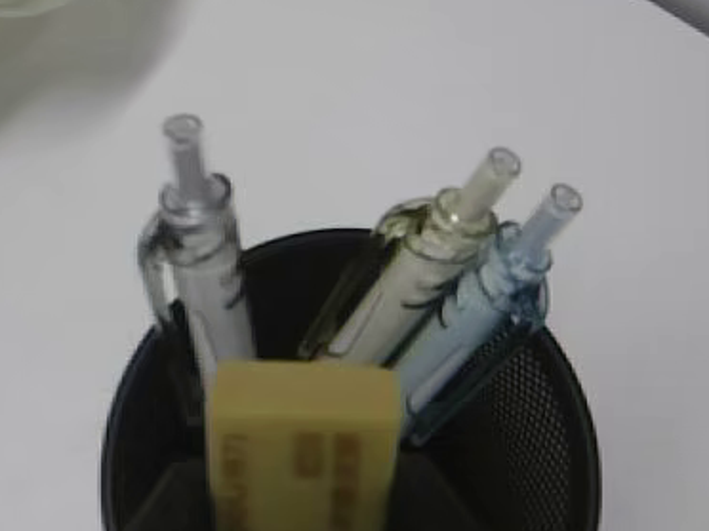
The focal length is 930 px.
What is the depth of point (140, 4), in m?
0.276
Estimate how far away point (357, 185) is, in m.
0.269
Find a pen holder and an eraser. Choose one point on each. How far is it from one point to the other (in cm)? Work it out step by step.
Pen holder: at (513, 455), depth ≈ 18.4 cm
Eraser: at (302, 432), depth ≈ 10.4 cm
Gap in the image plane ≈ 4.3 cm
Depth gap = 18.4 − 10.4 = 8.0 cm
Straight-line distance = √(gap in the image plane² + depth gap²) = √(4.3² + 8.0²) = 9.1 cm
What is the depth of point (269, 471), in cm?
10.6
